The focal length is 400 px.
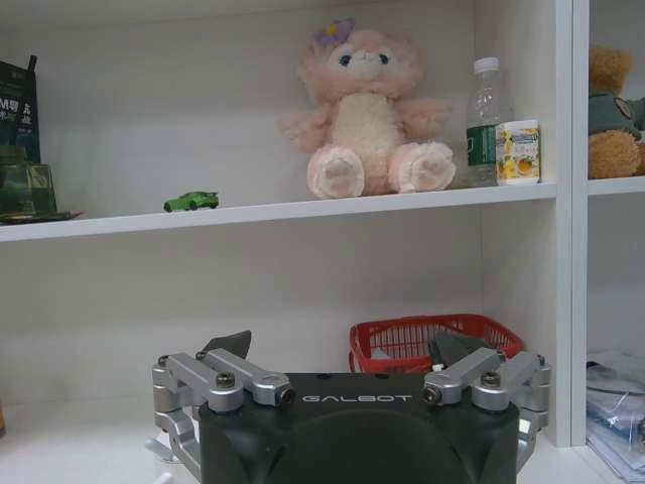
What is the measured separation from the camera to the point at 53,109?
69.0cm

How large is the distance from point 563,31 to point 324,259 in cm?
47.2

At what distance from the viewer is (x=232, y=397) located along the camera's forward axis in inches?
5.11

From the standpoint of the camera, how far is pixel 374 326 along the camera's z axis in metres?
0.727

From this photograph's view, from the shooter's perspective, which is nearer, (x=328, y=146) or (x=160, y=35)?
(x=328, y=146)

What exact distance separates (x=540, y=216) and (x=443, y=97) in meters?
0.288

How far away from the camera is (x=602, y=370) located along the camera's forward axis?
636 mm

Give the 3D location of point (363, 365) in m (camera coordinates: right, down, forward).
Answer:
(0.057, 0.172, 0.582)

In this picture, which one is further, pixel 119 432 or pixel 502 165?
pixel 119 432

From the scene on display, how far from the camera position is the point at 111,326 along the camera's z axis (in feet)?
2.434

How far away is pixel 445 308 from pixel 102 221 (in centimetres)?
57.6

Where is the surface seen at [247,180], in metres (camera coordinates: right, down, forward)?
(-0.136, -0.119, 0.705)

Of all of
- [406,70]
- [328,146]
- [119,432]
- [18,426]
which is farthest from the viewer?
[18,426]

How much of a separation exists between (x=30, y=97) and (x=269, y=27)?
42.5 centimetres

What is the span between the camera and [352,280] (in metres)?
0.730

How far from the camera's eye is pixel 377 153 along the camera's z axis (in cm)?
55.1

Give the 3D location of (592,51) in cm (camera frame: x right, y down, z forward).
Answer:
(39.4, -28.9, 58.0)

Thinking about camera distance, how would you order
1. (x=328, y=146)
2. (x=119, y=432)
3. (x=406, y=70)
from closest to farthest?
(x=328, y=146) → (x=406, y=70) → (x=119, y=432)

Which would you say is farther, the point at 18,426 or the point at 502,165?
the point at 18,426

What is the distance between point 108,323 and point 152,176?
28.7cm

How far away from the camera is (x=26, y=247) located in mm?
724

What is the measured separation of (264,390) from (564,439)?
1.803 ft

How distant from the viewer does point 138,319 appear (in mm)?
740
